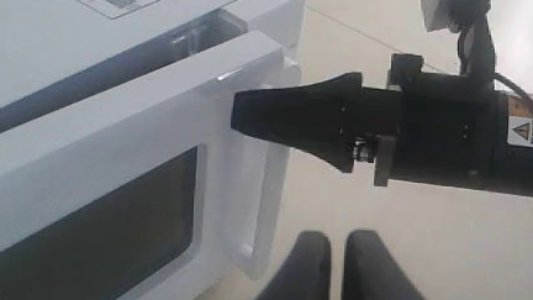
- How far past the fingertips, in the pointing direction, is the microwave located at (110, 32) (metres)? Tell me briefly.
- 0.275 m or so.
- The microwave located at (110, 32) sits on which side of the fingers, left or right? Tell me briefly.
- left
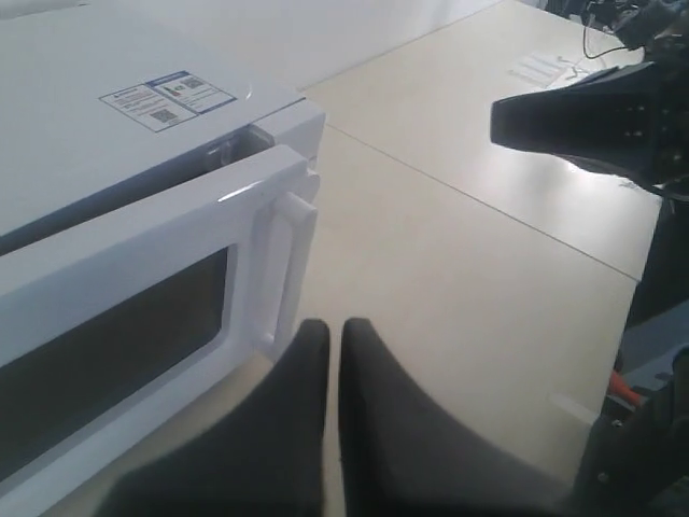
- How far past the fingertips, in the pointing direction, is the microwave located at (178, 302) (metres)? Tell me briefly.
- 0.254 m or so.
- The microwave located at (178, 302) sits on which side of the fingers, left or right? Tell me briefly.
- left
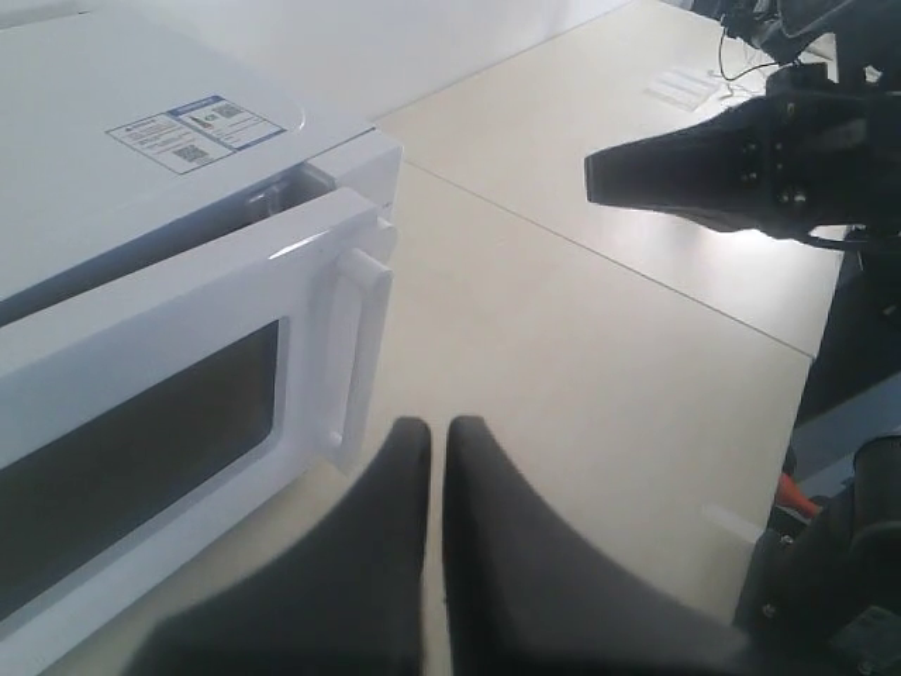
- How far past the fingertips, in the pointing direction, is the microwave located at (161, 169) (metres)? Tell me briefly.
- 0.290 m or so.
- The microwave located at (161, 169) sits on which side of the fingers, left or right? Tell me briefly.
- left
